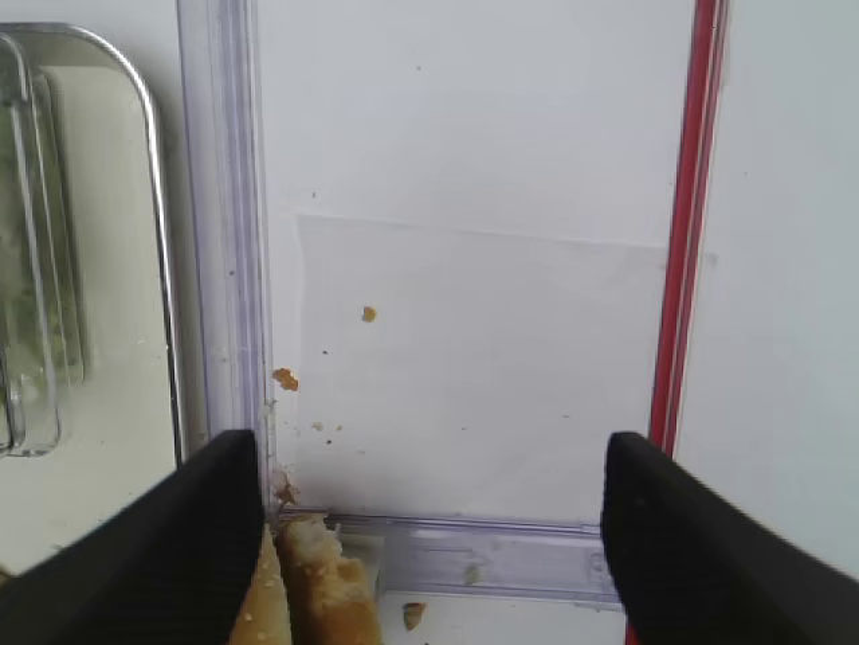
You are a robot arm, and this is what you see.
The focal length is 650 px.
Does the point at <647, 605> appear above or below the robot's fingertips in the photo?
below
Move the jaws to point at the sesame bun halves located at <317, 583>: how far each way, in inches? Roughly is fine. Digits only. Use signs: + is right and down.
[-1, 3]
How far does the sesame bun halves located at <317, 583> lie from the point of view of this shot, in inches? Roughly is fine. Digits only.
8
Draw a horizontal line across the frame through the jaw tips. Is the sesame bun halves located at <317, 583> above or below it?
below
